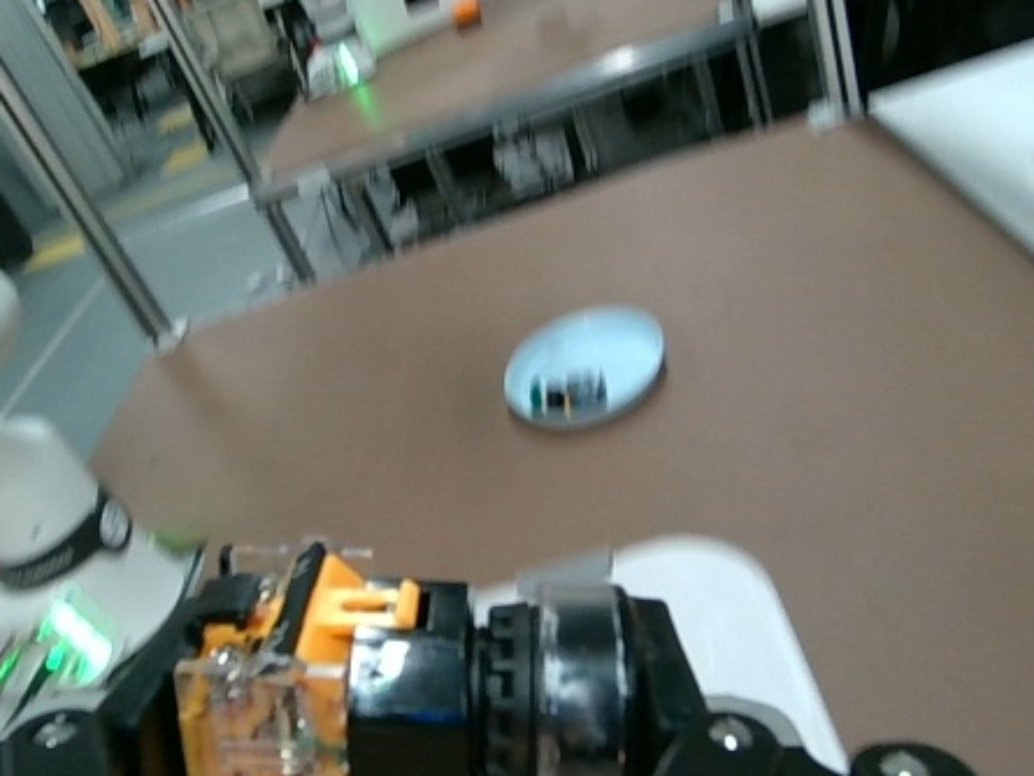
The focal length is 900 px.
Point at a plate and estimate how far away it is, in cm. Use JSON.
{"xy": [579, 372], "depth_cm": 98.8}
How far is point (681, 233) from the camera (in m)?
1.20
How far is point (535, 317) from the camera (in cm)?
115.2
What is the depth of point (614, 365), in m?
0.98
